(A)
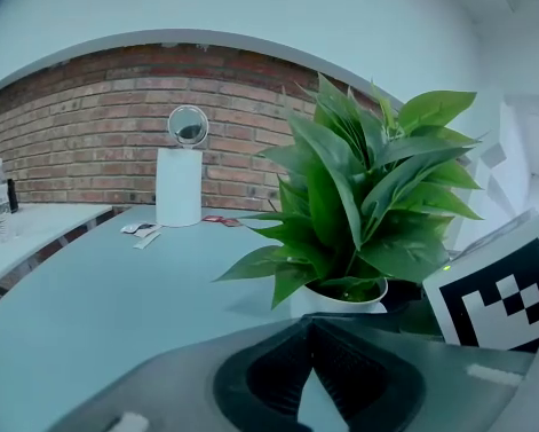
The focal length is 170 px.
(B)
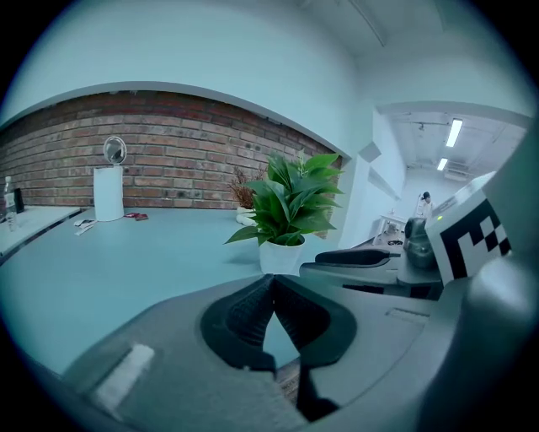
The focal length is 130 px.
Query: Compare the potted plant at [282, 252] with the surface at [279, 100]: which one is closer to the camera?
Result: The potted plant at [282, 252].
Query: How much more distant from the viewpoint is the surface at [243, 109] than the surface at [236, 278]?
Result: Approximately 409 mm.
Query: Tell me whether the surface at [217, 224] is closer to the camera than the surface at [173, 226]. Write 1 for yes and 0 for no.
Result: 0
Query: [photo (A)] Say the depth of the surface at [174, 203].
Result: Approximately 470 mm.
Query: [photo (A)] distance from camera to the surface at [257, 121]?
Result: Approximately 671 mm.
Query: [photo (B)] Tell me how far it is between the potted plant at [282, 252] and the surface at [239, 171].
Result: Approximately 663 mm.
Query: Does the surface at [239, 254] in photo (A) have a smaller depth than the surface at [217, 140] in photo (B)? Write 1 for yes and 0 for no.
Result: 1
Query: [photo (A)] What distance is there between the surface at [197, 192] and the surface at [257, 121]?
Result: Approximately 386 mm.
